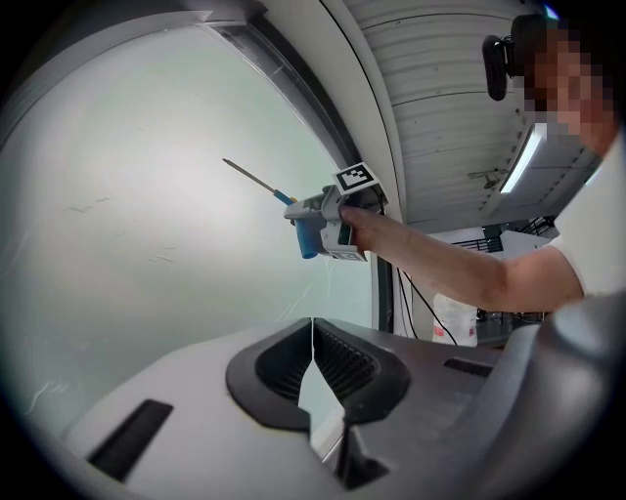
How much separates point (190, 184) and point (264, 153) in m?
0.211

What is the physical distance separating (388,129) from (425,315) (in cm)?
213.8

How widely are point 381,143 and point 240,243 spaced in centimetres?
147.0

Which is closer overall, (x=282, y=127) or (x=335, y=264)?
(x=282, y=127)

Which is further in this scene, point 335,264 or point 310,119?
point 310,119

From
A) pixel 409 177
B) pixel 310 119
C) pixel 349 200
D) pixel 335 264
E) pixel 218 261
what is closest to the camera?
pixel 218 261

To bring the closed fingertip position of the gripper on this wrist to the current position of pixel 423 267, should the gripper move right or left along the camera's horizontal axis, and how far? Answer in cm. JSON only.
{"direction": "right", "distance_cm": 15.6}

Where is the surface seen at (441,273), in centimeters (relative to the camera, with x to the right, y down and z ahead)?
(18.8, 3.7, 17.0)

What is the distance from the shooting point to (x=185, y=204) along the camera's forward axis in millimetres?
175

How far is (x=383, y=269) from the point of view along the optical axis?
1.180 meters

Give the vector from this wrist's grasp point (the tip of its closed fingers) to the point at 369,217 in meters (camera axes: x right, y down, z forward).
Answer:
(0.086, -0.103, 0.114)

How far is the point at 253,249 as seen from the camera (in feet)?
0.899

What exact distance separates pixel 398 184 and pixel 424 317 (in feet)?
5.782

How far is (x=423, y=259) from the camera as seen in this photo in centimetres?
18.2

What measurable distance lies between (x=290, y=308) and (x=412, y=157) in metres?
2.082

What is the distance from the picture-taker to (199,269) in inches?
7.30

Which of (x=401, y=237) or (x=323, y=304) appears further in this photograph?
(x=323, y=304)

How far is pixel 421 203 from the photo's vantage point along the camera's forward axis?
221.6 cm

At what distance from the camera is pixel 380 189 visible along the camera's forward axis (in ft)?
0.723

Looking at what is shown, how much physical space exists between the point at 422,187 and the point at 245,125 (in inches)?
98.35

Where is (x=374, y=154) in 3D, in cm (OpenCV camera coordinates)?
(61.2, -90.2, 122.0)

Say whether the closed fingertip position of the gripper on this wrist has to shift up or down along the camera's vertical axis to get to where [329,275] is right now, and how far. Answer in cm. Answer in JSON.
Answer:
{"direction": "down", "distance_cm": 4.7}

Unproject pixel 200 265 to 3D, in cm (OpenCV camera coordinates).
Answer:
(-16.2, 2.5, 18.7)

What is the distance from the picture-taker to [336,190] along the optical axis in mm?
235

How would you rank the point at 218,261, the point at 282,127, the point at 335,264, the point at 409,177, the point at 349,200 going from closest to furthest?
the point at 218,261, the point at 349,200, the point at 282,127, the point at 335,264, the point at 409,177

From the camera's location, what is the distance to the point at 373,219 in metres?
0.221

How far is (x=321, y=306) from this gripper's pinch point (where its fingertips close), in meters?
0.365
